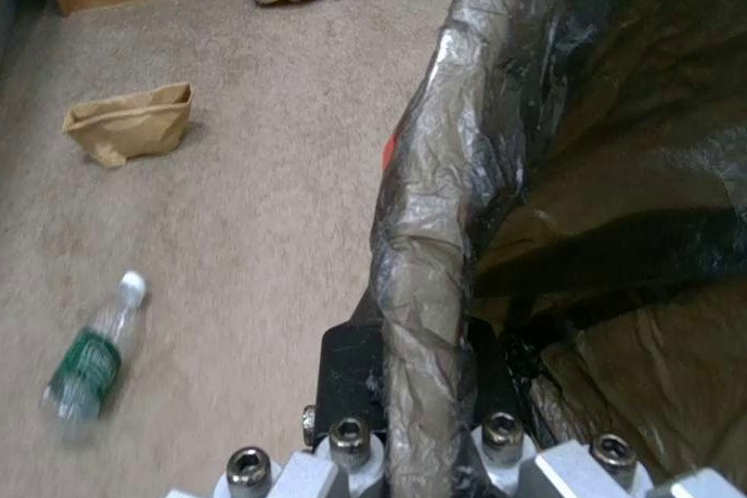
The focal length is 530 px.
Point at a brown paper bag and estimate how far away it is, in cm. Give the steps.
Location: (132, 125)
Opposite edges: (76, 139), (187, 117)
Apparent size = sqrt((187 - 76)^2 + (139 - 117)^2) = 113 px
Real size: about 16.7 cm
Distance = focal length * real size / apparent size = 530 * 16.7 / 113 = 78.3 cm
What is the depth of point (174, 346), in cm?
64.0
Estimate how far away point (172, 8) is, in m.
1.077
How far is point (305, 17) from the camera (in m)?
1.034
